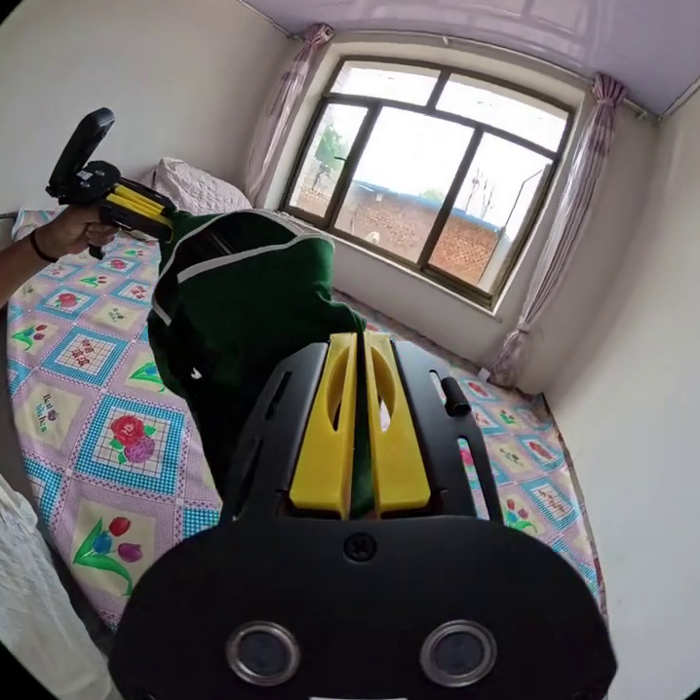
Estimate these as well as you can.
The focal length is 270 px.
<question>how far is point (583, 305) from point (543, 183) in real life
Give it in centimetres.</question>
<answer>109.4 centimetres</answer>
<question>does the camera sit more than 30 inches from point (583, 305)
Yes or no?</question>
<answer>yes</answer>
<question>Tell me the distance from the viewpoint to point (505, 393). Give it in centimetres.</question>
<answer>198.5 centimetres</answer>
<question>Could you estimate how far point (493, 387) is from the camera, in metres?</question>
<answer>2.008 metres</answer>
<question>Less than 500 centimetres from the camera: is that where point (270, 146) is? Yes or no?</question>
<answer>yes</answer>
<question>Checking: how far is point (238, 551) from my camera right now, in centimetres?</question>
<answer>4.5 centimetres</answer>
